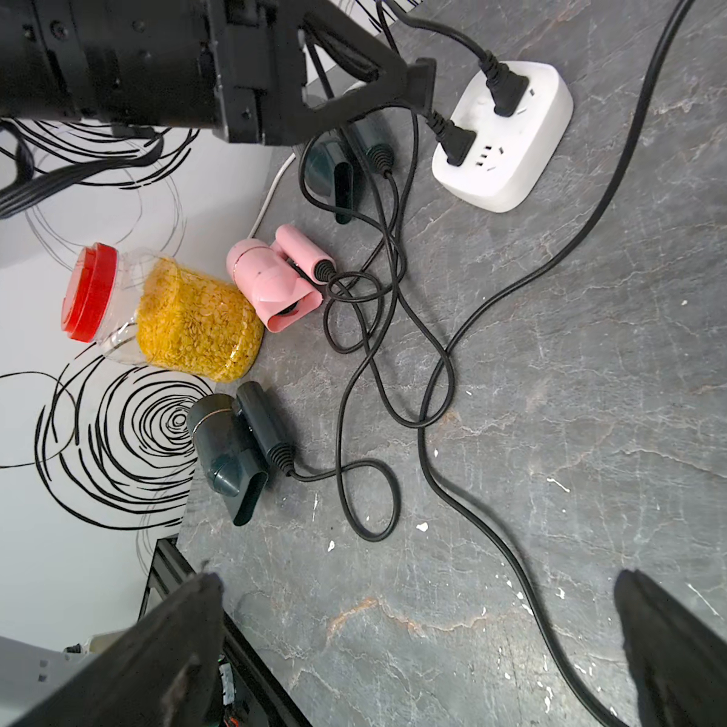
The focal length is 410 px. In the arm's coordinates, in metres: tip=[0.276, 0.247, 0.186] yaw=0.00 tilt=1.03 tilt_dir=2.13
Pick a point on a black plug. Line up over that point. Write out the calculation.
Black plug: pixel (454, 137)
Spot straight below the gripper: (635, 555)
Offset right in the picture: about -0.072 m
Offset up in the picture: about 0.279 m
Picture right, in the arm's axes = (cos(yaw), sin(yaw)) = (cos(0.00), sin(0.00)) = (1.000, 0.000)
Picture up, in the arm's axes = (-sin(yaw), cos(yaw)) = (0.000, 1.000)
Move = offset right * picture right + offset up * picture up = -0.072 * (1.000, 0.000) + 0.279 * (0.000, 1.000) = (-0.072, 0.279) m
Goal = tip + move = (0.276, 0.247) + (-0.072, 0.279) = (0.204, 0.526) m
Distance to move = sqrt((-0.072)^2 + 0.279^2) = 0.288 m
Lined up before the move (within 0.02 m)? 0.288 >= 0.02, so no
